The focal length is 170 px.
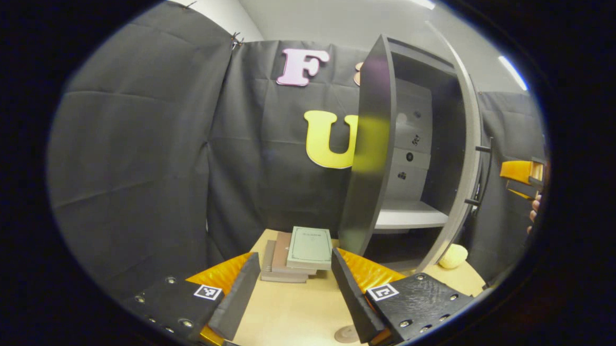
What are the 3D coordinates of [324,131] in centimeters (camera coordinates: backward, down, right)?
(-82.0, -23.7, 8.4)

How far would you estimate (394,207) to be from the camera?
56.7cm

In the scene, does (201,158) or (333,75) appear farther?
(333,75)

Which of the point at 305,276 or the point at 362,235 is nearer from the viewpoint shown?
the point at 362,235

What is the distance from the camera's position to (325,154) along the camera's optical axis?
82.9 cm

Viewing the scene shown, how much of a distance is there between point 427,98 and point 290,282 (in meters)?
1.094

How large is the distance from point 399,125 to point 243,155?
2.506 ft

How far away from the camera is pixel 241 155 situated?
0.800 m

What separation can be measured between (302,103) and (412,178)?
2.258 ft

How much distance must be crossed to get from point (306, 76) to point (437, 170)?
85.9 cm

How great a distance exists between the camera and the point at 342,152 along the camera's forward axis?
835 millimetres

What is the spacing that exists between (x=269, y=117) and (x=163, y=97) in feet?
1.793

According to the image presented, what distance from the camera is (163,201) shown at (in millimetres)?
501

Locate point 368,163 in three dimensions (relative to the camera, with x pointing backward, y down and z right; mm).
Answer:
(-494, -32, 185)

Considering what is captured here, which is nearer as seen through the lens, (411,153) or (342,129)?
(411,153)

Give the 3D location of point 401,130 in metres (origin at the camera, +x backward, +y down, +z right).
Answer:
(-0.634, -0.207, 0.411)

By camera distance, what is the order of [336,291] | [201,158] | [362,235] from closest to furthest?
1. [362,235]
2. [336,291]
3. [201,158]

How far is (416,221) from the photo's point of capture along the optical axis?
1.432 ft

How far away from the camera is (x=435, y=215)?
0.485 meters

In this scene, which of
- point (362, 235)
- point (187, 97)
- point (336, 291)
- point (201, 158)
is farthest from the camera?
point (201, 158)

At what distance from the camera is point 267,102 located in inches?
31.49

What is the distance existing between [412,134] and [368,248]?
1.921 ft

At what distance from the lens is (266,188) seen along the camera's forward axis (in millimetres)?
860
